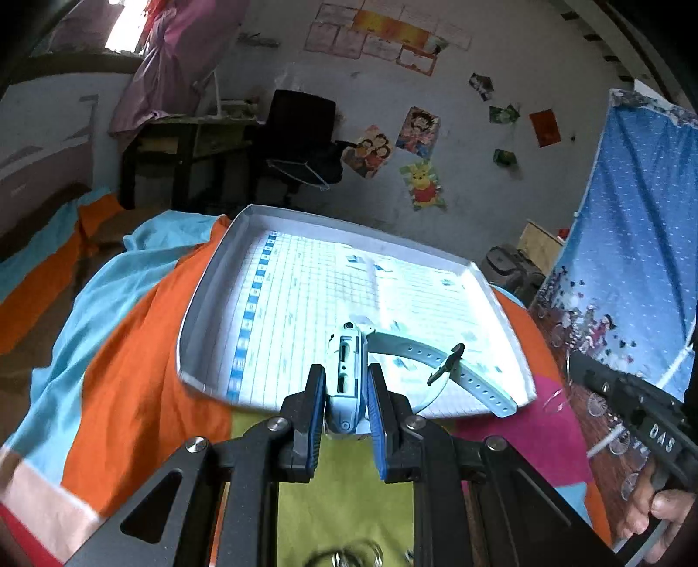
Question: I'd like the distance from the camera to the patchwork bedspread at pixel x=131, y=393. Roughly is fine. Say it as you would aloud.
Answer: Sixteen centimetres

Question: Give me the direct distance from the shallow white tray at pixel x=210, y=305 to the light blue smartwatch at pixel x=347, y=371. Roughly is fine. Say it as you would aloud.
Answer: Sixteen centimetres

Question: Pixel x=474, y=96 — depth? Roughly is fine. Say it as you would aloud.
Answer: One hundred forty-one centimetres

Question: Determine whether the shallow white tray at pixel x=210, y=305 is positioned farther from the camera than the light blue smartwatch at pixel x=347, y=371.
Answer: Yes

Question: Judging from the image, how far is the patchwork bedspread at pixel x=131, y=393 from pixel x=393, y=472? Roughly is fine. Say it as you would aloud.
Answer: Twenty-two centimetres

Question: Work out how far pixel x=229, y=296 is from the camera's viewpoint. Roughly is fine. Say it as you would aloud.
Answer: Twenty-four centimetres

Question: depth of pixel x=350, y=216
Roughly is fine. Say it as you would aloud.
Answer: Two hundred two centimetres

